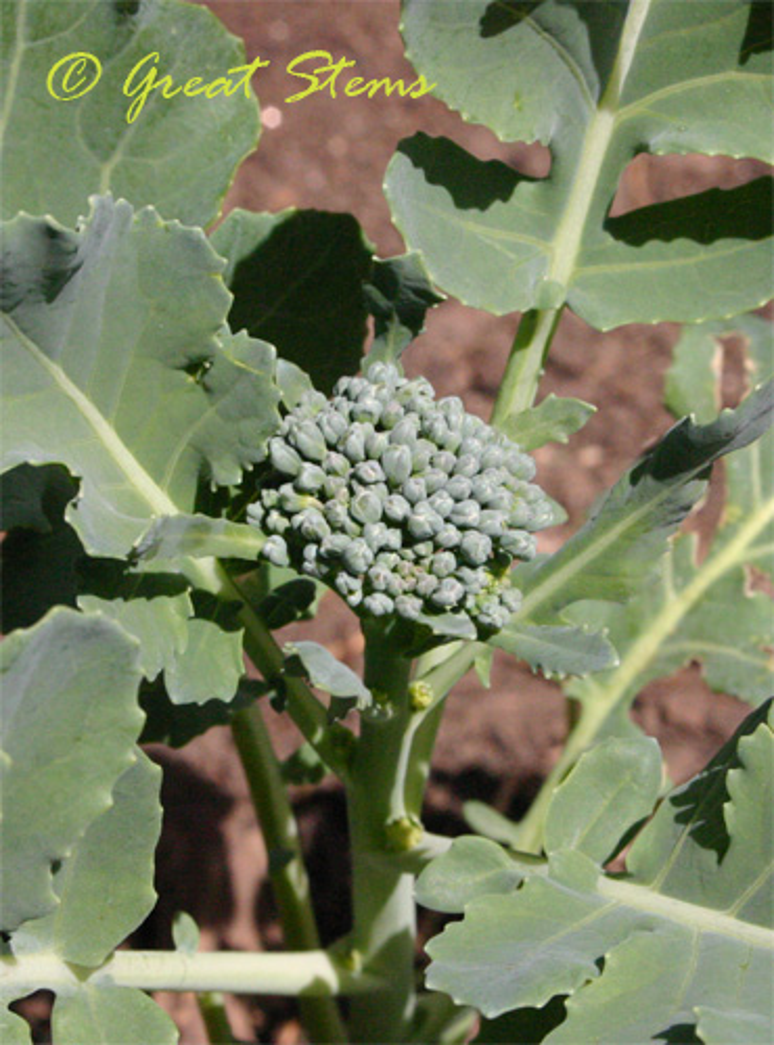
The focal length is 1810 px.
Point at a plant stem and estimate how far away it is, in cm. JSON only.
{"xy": [293, 688], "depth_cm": 42.8}
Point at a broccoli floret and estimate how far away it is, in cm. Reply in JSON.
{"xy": [400, 502], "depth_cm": 38.0}
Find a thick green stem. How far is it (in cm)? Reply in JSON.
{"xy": [526, 364], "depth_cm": 44.6}
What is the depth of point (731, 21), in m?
0.432
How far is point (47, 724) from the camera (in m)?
0.349
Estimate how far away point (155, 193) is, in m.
0.433
